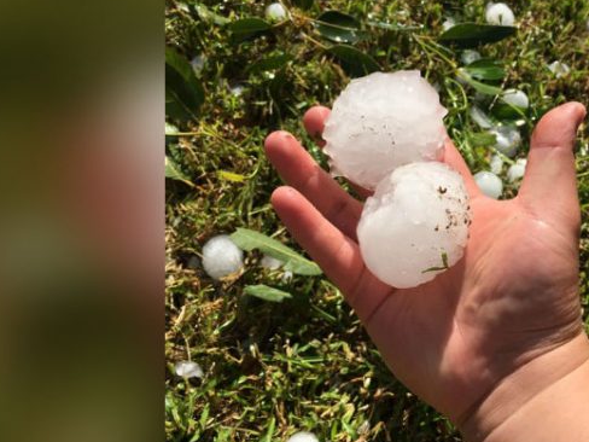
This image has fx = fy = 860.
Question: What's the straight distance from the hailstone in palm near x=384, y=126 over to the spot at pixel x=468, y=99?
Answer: The hailstone in palm near x=384, y=126 and the spot at pixel x=468, y=99 are 11.0 centimetres apart.

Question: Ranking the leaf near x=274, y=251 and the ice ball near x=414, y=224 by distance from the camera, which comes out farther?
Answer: Between the leaf near x=274, y=251 and the ice ball near x=414, y=224, the more distant from the lens is the leaf.

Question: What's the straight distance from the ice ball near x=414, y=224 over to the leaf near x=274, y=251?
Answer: The actual distance between the ice ball near x=414, y=224 and the leaf near x=274, y=251 is close to 9.8 centimetres.

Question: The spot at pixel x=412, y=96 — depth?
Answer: The camera depth at the spot at pixel x=412, y=96 is 34.3 centimetres.

